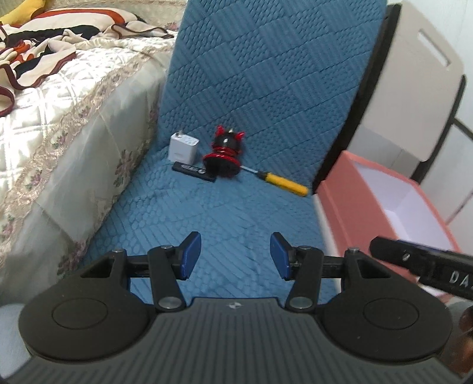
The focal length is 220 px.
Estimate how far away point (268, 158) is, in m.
0.46
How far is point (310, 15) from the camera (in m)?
0.29
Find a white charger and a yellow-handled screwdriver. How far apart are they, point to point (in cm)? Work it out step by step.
White charger: at (183, 146), depth: about 40.5 cm
Yellow-handled screwdriver: at (283, 183), depth: about 46.1 cm
Offset across the image: about 21.2 cm
Depth offset = 46.1 - 40.5 = 5.6 cm
Distance = sqrt(offset across the image^2 + depth offset^2) = sqrt(21.2^2 + 5.6^2) = 21.9 cm
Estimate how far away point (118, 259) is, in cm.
8.4
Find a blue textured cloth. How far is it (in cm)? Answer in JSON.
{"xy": [276, 71], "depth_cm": 36.1}
